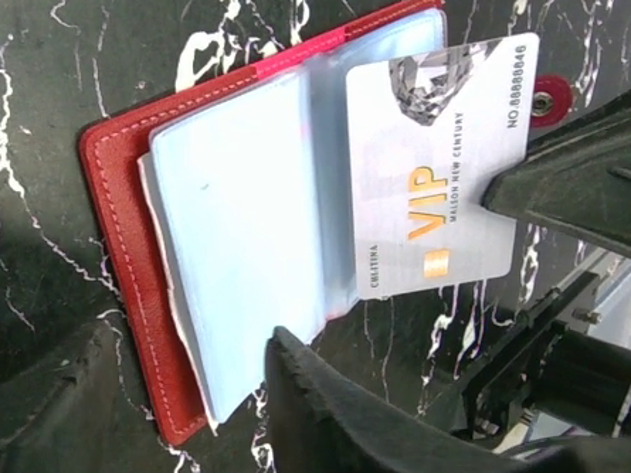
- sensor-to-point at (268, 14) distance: 17.7 centimeters.
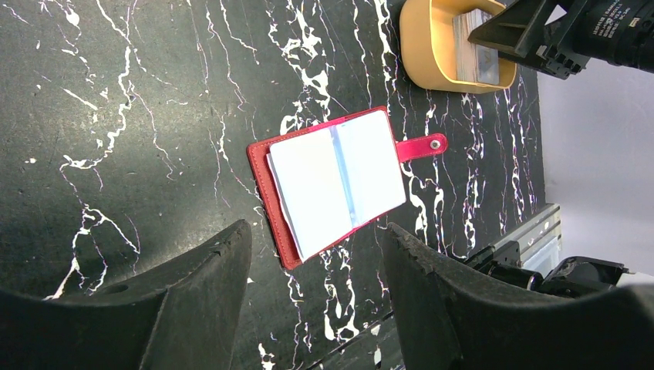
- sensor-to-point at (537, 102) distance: 58.5 centimeters.
